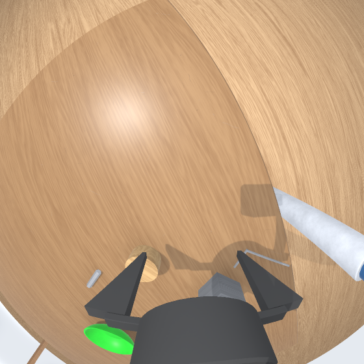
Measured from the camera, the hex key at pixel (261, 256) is 19.4 cm away.
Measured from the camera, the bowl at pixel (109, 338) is 24.7 cm away.
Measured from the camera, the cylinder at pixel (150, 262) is 17.7 cm away.
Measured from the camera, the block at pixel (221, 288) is 17.4 cm away.
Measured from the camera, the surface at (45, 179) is 19.4 cm away.
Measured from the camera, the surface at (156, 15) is 14.8 cm away.
